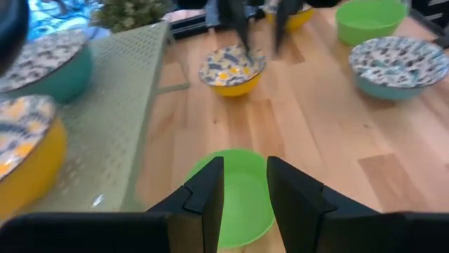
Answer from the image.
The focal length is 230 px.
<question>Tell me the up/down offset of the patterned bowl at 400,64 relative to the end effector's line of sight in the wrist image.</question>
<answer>In the wrist view, the vertical jog that puts the tool tip in line with the patterned bowl at 400,64 is 3.0 cm up.</answer>
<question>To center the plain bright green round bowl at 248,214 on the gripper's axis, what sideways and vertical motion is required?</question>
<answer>To center the plain bright green round bowl at 248,214 on the tool axis, the gripper moves 1.8 cm to the right and 14.1 cm down.</answer>
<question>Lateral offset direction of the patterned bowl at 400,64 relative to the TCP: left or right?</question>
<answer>In the photo, the patterned bowl at 400,64 is found to the right of the gripper.</answer>
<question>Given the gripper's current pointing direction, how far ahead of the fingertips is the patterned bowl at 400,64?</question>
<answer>Only counting the approach direction, the patterned bowl at 400,64 is forward of the fingertip plane by 27.6 cm.</answer>
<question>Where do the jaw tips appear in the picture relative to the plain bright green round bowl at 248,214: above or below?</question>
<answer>The jaw tips appear above the plain bright green round bowl at 248,214 in the picture.</answer>
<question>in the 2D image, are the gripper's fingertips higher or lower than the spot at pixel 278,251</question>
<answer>The gripper's fingertips are higher in the 2D image.</answer>
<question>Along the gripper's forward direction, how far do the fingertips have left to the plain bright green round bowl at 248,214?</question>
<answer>The fingertips would draw level with the plain bright green round bowl at 248,214 after a forward move of 13.3 cm.</answer>
